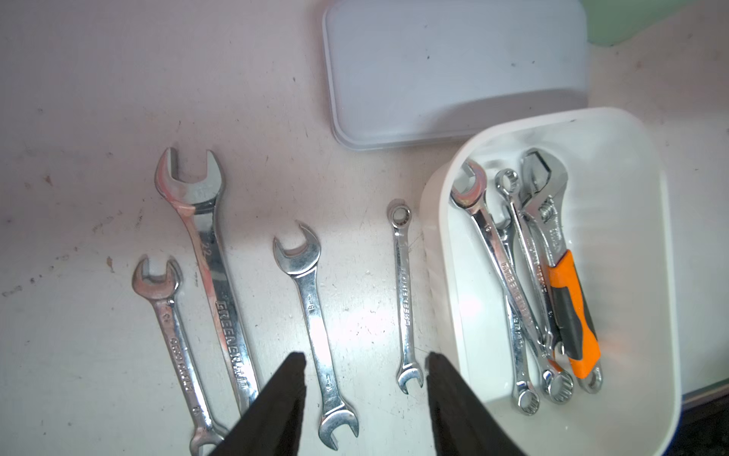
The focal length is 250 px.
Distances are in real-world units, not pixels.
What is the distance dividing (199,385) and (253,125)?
18.7 cm

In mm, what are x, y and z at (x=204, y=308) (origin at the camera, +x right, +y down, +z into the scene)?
(-120, 59, 191)

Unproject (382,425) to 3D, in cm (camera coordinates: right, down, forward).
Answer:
(1.5, 16.0, 21.7)

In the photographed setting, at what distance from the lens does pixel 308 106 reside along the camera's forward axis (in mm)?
193

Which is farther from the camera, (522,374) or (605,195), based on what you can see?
(522,374)

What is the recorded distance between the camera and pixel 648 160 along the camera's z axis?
0.18 meters

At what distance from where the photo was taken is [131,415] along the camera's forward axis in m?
0.19

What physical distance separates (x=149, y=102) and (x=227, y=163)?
2.48 inches

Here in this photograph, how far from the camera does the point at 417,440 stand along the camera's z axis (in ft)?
0.73

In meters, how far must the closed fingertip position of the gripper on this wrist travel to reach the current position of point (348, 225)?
0.12

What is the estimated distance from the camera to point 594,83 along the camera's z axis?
8.94 inches

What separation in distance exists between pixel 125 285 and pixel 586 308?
369 mm

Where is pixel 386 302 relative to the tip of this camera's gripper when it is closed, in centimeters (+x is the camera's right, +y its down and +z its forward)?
(1.8, 1.0, 11.6)

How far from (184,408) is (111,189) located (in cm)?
15.9

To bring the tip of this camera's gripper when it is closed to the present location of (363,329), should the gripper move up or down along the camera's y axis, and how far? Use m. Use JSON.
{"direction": "down", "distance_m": 0.030}

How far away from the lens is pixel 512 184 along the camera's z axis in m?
0.22

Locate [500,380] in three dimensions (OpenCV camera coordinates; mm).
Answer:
(124, 133, 233)

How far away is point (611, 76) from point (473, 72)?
15.3 centimetres

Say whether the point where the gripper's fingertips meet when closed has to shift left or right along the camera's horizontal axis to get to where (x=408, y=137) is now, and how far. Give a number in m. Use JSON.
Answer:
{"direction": "right", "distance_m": 0.031}

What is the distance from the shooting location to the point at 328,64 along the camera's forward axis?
17.0 centimetres

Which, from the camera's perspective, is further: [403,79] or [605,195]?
[605,195]

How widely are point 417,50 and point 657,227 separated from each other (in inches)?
8.36

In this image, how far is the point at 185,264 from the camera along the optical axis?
18.8 cm

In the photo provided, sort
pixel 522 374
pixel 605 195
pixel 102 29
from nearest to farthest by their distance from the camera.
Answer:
pixel 102 29, pixel 605 195, pixel 522 374

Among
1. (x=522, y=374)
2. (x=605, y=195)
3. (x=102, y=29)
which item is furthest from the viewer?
(x=522, y=374)

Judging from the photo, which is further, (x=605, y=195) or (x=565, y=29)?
(x=605, y=195)

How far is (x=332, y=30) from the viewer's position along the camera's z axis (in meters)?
0.17
